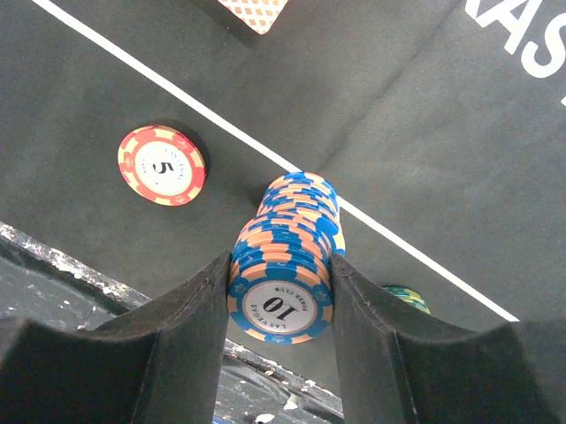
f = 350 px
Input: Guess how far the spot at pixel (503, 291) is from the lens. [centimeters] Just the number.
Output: 20.0
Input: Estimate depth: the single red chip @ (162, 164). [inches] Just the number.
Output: 6.5
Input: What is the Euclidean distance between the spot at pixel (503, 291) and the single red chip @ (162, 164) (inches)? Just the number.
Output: 7.9
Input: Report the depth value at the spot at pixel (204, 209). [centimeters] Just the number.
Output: 18.9
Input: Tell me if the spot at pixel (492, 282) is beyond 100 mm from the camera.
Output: yes
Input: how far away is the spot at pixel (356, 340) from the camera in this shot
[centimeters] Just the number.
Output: 9.3
